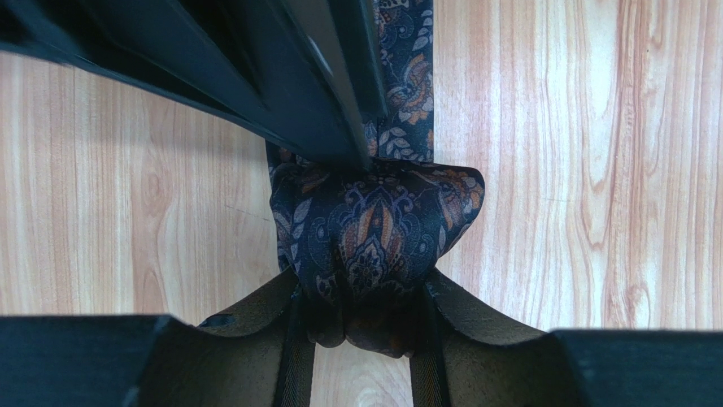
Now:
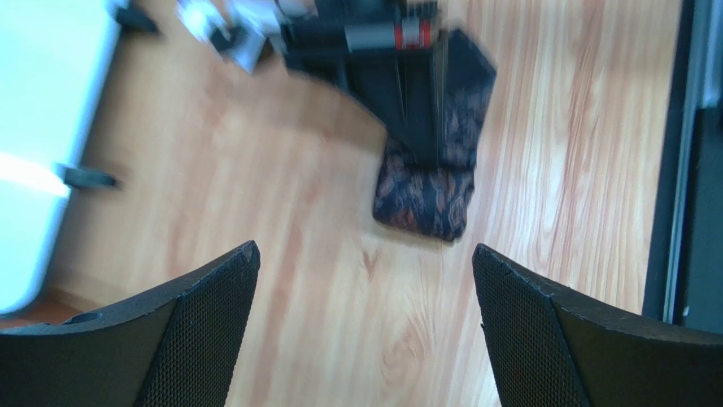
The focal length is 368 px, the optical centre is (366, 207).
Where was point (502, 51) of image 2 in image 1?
out of view
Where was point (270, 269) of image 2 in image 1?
hidden
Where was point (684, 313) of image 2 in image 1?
out of view
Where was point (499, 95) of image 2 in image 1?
out of view
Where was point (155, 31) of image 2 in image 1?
out of view
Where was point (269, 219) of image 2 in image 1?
[96, 262]
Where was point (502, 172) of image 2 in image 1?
[502, 87]
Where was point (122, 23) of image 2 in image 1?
out of view
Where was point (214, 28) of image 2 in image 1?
out of view
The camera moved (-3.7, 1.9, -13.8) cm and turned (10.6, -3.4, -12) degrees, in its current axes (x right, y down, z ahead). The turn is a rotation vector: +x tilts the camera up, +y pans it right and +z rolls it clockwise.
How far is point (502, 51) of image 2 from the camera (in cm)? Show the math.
In image 1: out of view, so can't triangulate
Estimated depth ≈ 30.4 cm
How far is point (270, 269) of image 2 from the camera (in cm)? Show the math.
In image 1: hidden, so can't triangulate
Estimated depth ≈ 29.5 cm
